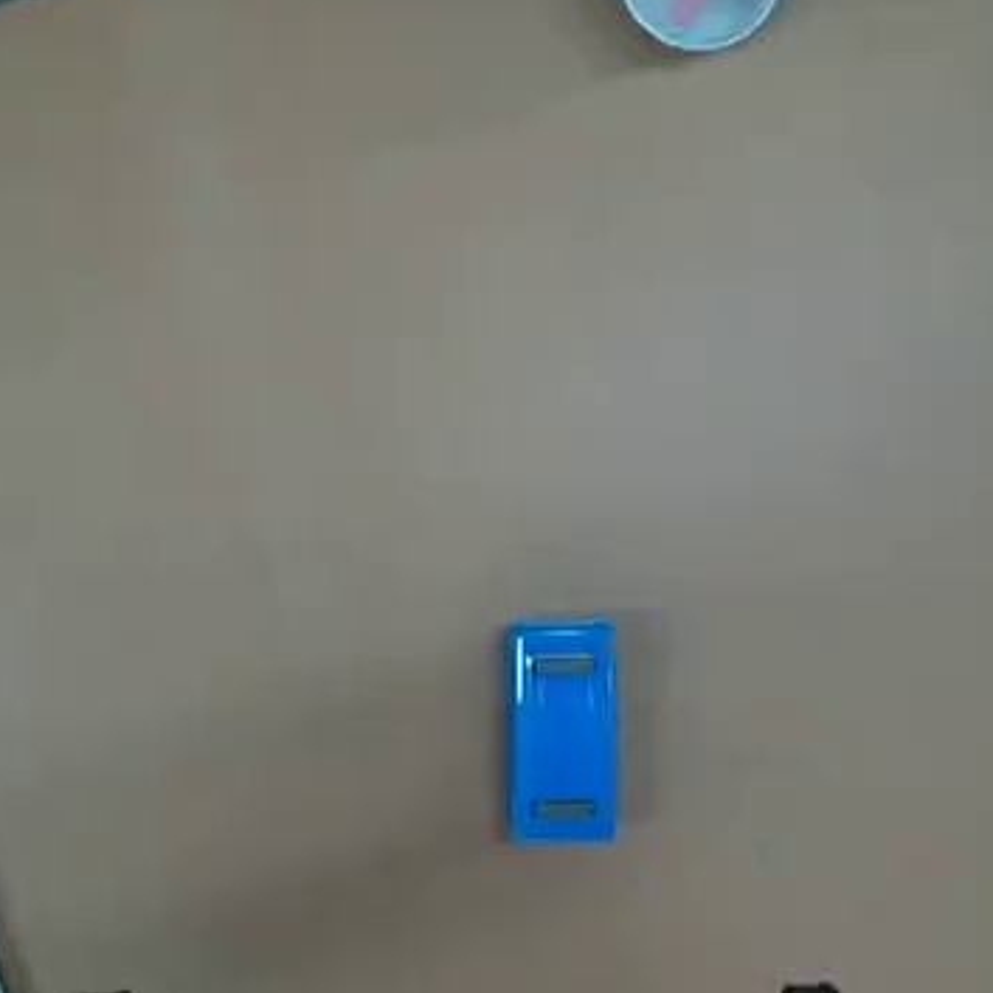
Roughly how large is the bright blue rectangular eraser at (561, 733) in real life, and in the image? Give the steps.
Real size ≈ 10.8 cm
Edges: (561, 623), (561, 842)
Apparent size = 842 - 623 = 219 px
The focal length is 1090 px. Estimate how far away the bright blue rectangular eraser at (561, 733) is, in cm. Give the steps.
Distance = focal length * real size / apparent size = 1090 * 10.8 / 219 = 53.8 cm
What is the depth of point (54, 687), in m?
0.569
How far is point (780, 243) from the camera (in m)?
0.540
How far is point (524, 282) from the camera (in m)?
0.545
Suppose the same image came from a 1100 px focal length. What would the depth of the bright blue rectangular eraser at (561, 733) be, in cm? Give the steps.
Distance = focal length * real size / apparent size = 1100 * 10.8 / 219 = 54.2 cm
